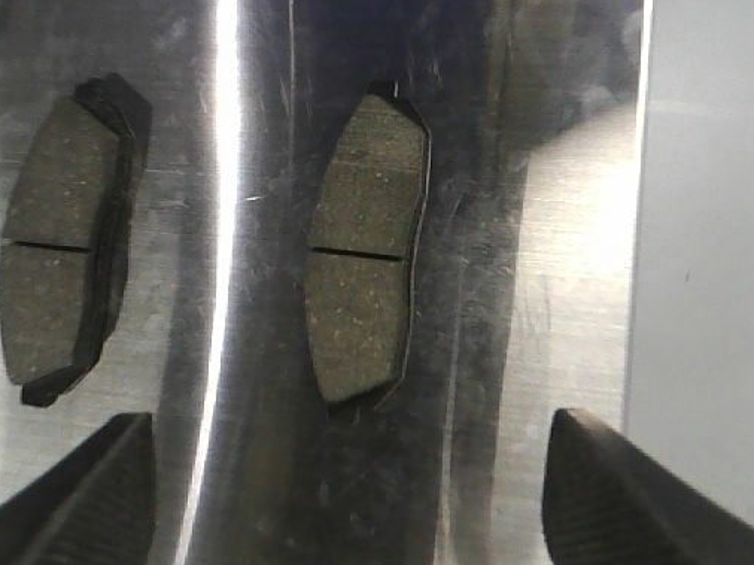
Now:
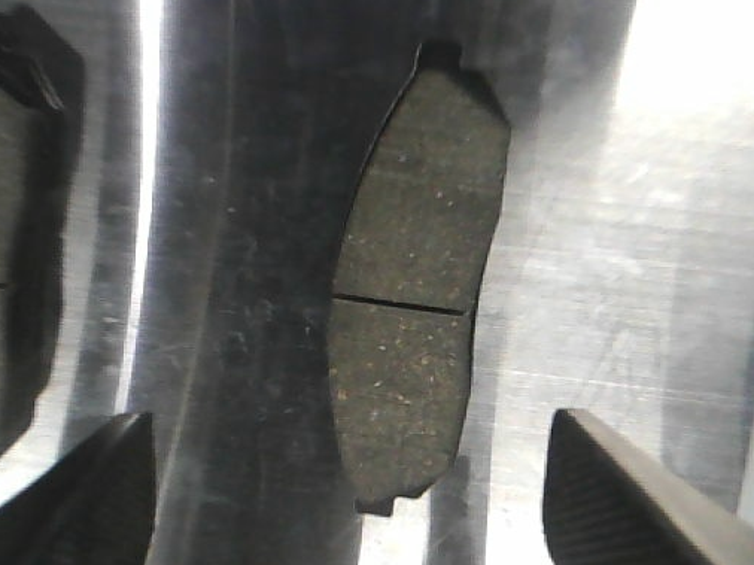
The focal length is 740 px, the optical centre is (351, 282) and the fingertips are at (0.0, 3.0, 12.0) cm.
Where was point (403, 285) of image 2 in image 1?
[355, 238]
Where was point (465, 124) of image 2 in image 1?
[394, 127]
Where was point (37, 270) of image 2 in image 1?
[111, 240]
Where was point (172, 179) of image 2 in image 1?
[204, 181]
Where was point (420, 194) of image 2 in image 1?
[365, 175]
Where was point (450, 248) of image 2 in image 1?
[387, 211]
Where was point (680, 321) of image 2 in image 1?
[561, 270]
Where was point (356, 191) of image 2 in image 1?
[324, 177]
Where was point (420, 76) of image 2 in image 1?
[364, 99]
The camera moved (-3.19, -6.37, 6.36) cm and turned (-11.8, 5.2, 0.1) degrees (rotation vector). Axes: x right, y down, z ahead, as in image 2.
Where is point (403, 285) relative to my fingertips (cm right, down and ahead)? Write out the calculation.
Match in image 1: (355, 238)
Lens distortion: small
Without the rotation = (355, 238) rotated by (11.8, -5.2, -0.1) degrees = (286, 80)
Shift in y = 80 - 285 = -205 px
Pixels from centre = 80 - 282 = -202 px
Depth = (focal length * move down - pixels from centre * move ahead) / shift = (740 * (-6.37) - (-202) * 6.36) / (-205) = (-4713.8 - (-1284.72)) / (-205) = -3429.08 / (-205) = 16.7 cm
Right of the camera = (x - centre x) * depth / focal length = (403 - 351) * 16.7 / 740 = 1.2 cm
Down from the camera = (y - centre y) * depth / focal length = (285 - 282) * 16.7 / 740 = 0.1 cm
From the fingertips = (right, down, depth) - fingertips = (1.2, 0.1, 16.7) - (0.0, 3.0, 12.0) = (1.2, -2.9, 4.7) cm
Would closing now pinch that exact spot? no
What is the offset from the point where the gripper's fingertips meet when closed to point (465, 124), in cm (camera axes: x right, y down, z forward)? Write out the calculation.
Match in image 1: (394, 127)
Lens distortion: small
Without the rotation = (394, 127) rotated by (11.8, -5.2, -0.1) degrees = (327, -42)
Shift in y = -42 - 124 = -166 px
Pixels from centre = -42 - 282 = -324 px
Depth = (focal length * move down - pixels from centre * move ahead) / shift = (740 * (-6.37) - (-324) * 6.36) / (-166) = (-4713.8 - (-2060.64)) / (-166) = -2653.16 / (-166) = 16.0 cm
Right of the camera = (x - centre x) * depth / focal length = (465 - 351) * 16.0 / 740 = 2.5 cm
Down from the camera = (y - centre y) * depth / focal length = (124 - 282) * 16.0 / 740 = -3.4 cm
From the fingertips = (right, down, depth) - fingertips = (2.5, -3.4, 16.0) - (0.0, 3.0, 12.0) = (2.5, -6.4, 4.0) cm
Would closing now pinch that exact spot? no
